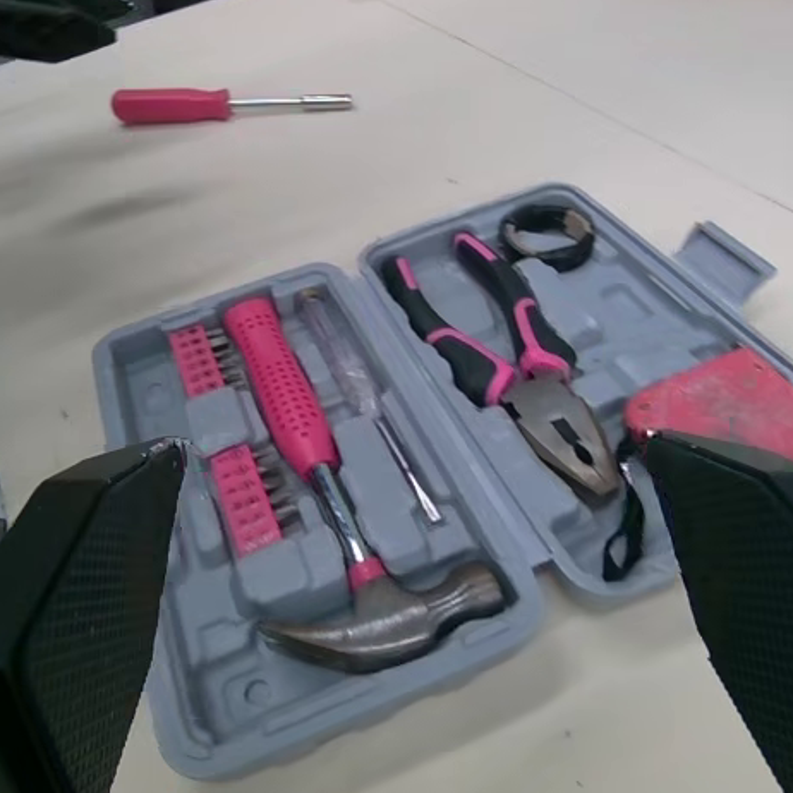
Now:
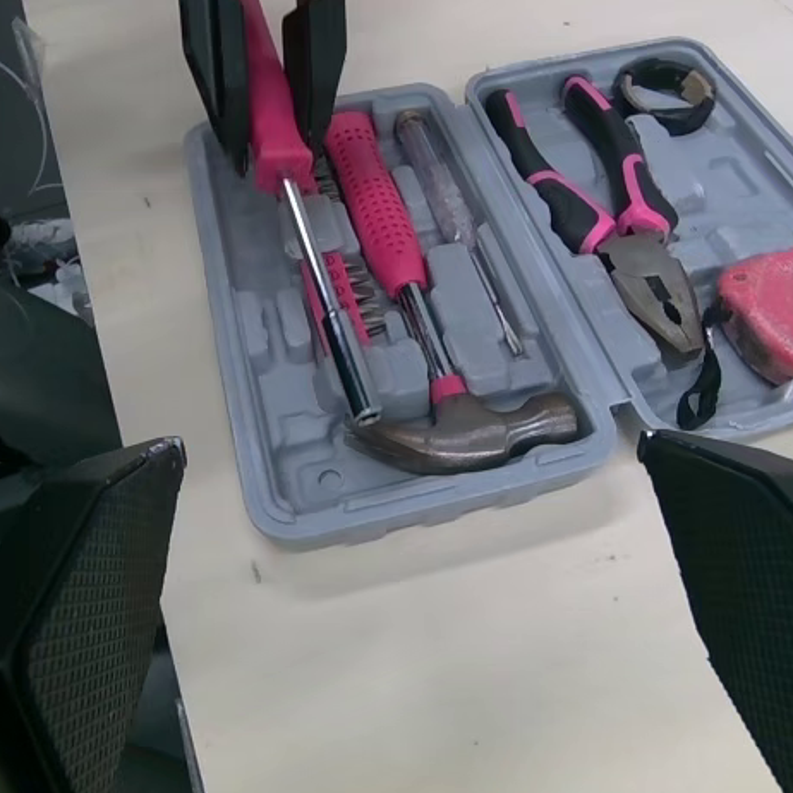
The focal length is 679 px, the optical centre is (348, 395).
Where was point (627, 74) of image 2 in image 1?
[508, 223]
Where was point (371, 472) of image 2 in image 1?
[299, 677]
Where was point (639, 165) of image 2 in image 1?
[531, 309]
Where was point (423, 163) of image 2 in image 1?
[324, 339]
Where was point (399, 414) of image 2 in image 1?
[316, 610]
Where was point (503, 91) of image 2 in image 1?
[395, 257]
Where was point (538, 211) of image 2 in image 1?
[438, 370]
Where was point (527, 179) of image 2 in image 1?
[426, 339]
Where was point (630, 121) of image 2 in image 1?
[518, 266]
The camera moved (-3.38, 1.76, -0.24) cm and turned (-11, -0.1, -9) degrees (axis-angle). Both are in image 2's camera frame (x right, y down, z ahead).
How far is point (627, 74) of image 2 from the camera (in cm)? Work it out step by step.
In image 1: (508, 223)
Lens distortion: small
With the camera's turn undone = (508, 223) rotated by (11, 0.1, 9) degrees = (557, 106)
Parallax in x = 557 − 627 = -70 px
Pixels from centre = 557 − 348 = 209 px
Depth = (focal length × move right − pixels from centre × move ahead) / parallax = (679 × (-3.38) − 209 × (-0.24)) / (-70) = (-2295.02 − (-50.16)) / (-70) = -2244.86 / (-70) = 32.1 cm
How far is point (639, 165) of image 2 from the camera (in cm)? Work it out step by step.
In image 1: (531, 309)
Lens distortion: small
With the camera's turn undone = (531, 309) rotated by (11, 0.1, 9) degrees = (562, 204)
Parallax in x = 562 − 639 = -77 px
Pixels from centre = 562 − 348 = 214 px
Depth = (focal length × move right − pixels from centre × move ahead) / parallax = (679 × (-3.38) − 214 × (-0.24)) / (-77) = (-2295.02 − (-51.36)) / (-77) = -2243.66 / (-77) = 29.1 cm
